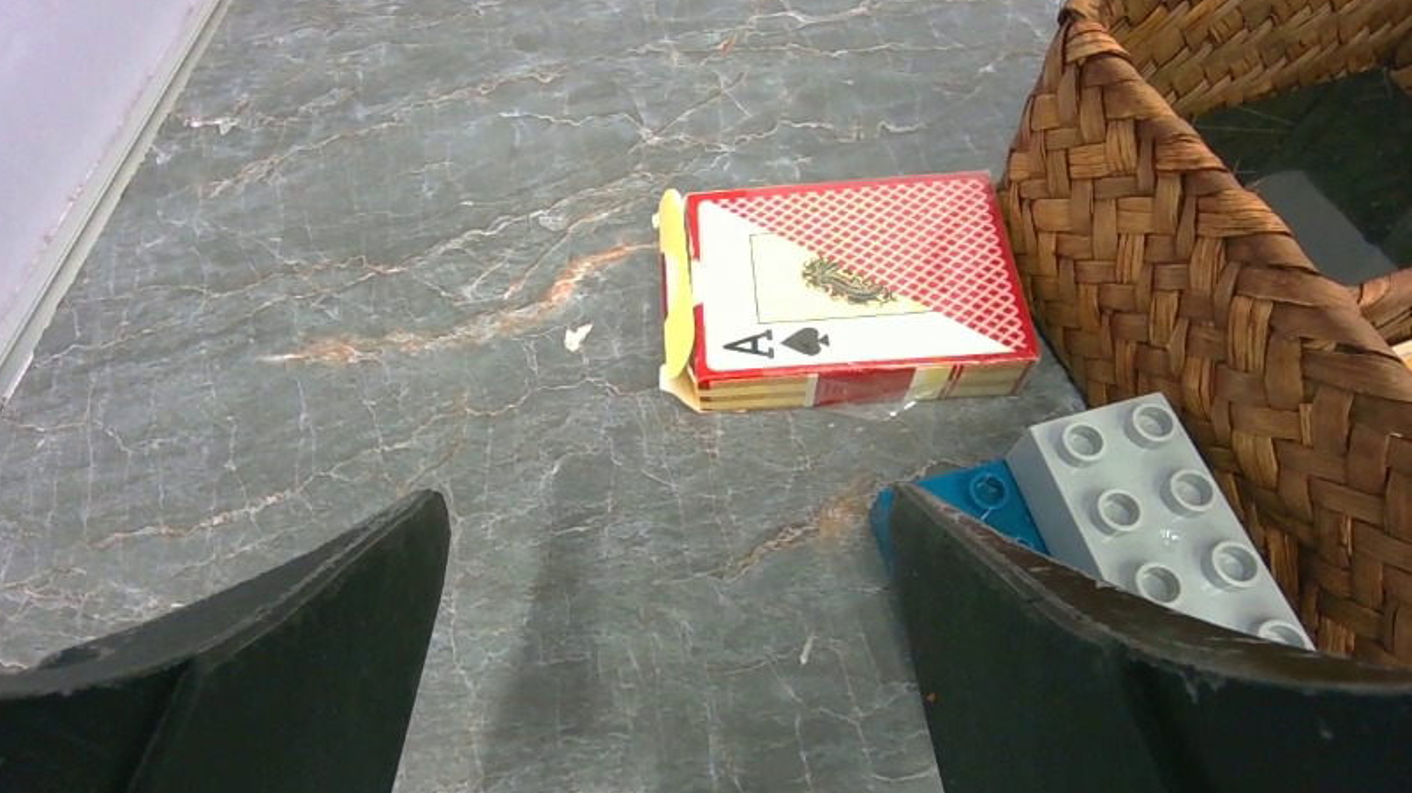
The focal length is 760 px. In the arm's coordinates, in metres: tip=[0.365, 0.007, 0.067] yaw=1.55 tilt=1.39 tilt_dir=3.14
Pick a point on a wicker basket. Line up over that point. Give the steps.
Wicker basket: at (1185, 305)
Where the gripper would land: (689, 586)
Gap right in the image ≈ 0.111 m
Gap up in the image ≈ 0.041 m
Image right, in the arm's axes = (cos(yaw), sin(yaw)) = (cos(1.55), sin(1.55)) = (0.021, 1.000)
Image up, in the arm's axes = (-sin(yaw), cos(yaw)) = (-1.000, 0.021)
Move = gap right × image right + gap up × image up = 0.111 × (0.021, 1.000) + 0.041 × (-1.000, 0.021) = (-0.039, 0.112) m
Target = tip + move = (0.365, 0.007) + (-0.039, 0.112) = (0.326, 0.119) m
Length of the move = √((-0.039)² + 0.112²) = 0.119 m
Lined up already (within 0.02 m)? 0.119 ≥ 0.02, so no
